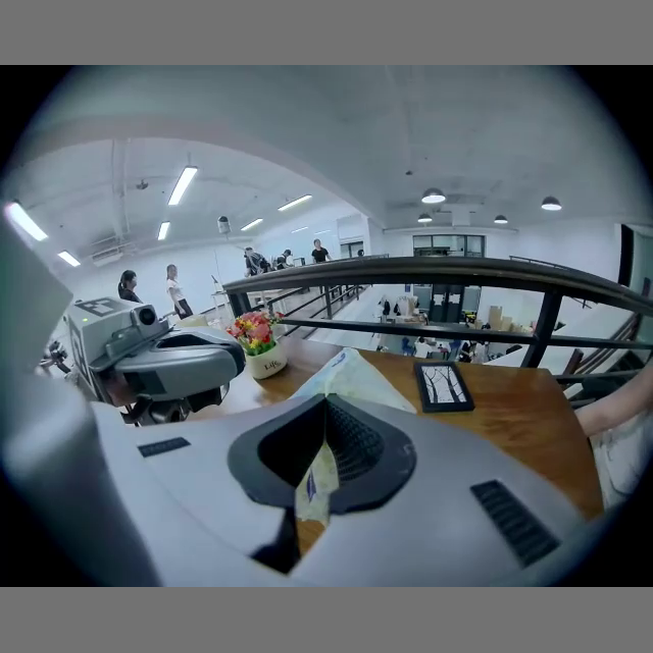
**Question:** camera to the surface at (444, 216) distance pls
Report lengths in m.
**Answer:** Around 3.88 metres

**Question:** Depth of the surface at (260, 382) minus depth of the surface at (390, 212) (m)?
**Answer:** Around -3.97 metres

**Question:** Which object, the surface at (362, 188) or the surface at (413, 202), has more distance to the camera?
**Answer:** The surface at (413, 202)

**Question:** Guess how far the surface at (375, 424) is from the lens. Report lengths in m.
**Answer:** Around 0.07 metres

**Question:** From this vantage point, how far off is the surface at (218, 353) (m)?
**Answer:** Around 0.09 metres

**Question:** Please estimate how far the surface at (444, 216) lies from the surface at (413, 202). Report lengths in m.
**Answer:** Around 1.29 metres

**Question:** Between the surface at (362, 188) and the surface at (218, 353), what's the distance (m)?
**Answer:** Around 3.76 metres

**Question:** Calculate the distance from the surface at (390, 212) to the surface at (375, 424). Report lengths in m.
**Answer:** Around 6.11 metres

